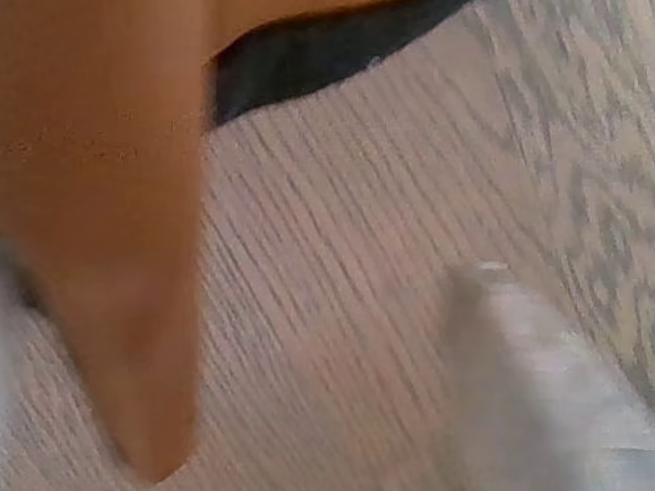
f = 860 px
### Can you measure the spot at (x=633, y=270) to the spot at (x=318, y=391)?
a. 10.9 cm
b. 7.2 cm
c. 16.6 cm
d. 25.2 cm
c. 16.6 cm

